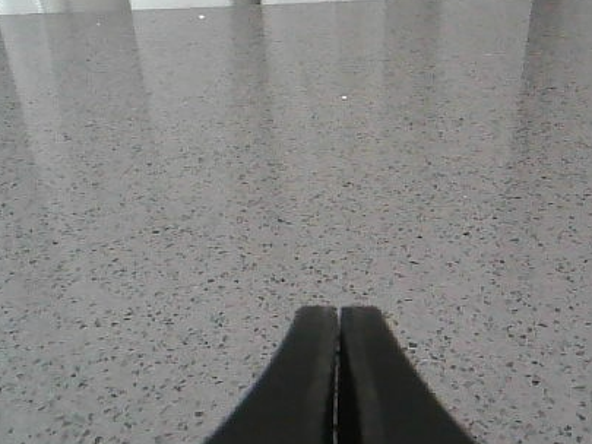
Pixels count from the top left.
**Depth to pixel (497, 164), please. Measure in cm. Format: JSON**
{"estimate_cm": 37.6}

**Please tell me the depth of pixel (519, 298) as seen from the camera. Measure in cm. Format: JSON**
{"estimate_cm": 28.0}

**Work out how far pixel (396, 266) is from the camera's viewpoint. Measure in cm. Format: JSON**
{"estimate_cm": 30.4}

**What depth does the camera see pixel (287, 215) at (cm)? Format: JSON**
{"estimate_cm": 34.6}

